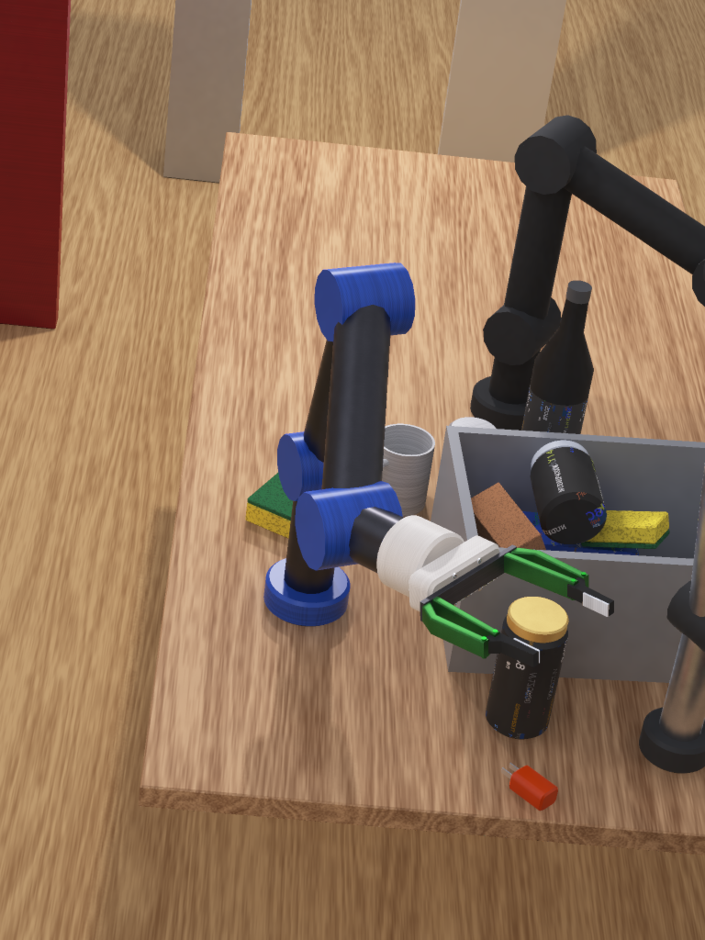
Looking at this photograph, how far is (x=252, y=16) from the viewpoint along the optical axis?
5630 mm

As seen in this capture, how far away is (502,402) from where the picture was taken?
2.787 meters

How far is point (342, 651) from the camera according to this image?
92.59 inches

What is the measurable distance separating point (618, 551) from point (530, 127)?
259.1cm

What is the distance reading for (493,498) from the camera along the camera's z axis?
7.779 feet

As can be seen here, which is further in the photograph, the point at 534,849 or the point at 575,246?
the point at 575,246

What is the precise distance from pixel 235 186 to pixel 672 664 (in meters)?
1.314

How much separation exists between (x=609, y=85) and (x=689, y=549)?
3.155 m

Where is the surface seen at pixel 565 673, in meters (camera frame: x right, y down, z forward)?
(0.247, 0.235, 2.355)

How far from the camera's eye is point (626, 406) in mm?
2886

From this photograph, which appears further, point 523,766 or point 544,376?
point 544,376

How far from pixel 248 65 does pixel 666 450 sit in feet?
10.173

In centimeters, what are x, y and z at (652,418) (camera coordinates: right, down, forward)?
(42.2, -7.3, 286.7)

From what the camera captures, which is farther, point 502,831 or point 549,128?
point 549,128

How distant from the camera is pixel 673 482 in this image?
2.516 m

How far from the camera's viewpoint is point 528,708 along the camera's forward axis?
7.302 ft

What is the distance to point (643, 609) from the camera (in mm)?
2308

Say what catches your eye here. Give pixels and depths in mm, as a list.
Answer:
- charger (531, 787): 2160 mm
